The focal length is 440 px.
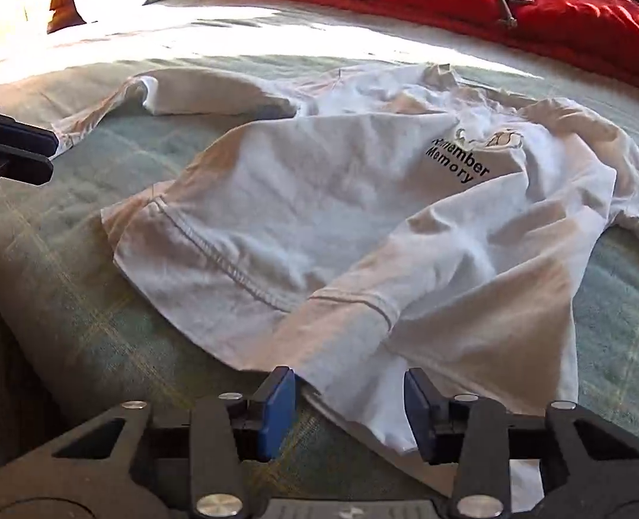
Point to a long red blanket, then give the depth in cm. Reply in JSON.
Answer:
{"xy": [574, 23], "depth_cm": 62.7}

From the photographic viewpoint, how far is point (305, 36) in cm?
70.4

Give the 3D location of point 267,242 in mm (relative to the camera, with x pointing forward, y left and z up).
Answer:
(319, 38, 13)

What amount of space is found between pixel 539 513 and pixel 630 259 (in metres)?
0.34

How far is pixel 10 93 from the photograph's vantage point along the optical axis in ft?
2.01

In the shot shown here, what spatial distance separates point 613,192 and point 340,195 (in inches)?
10.48

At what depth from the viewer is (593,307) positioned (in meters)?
0.27

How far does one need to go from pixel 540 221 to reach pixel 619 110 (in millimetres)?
399

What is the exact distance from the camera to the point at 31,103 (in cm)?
56.3

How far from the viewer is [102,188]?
38.2cm

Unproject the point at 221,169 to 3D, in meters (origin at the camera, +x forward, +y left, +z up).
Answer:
(0.322, 0.073, 0.067)

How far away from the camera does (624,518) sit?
0.138 feet

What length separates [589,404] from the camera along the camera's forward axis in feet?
0.72

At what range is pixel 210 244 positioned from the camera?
1.040 feet

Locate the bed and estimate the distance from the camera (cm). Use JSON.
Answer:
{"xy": [70, 297], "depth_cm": 29.4}

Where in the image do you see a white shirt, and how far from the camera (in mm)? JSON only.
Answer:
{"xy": [342, 224], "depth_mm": 330}

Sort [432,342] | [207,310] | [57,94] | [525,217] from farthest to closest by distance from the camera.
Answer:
[57,94] > [525,217] > [207,310] > [432,342]

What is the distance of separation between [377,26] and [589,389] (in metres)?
0.76

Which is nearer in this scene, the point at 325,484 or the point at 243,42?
the point at 325,484

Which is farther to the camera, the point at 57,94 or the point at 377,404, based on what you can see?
the point at 57,94
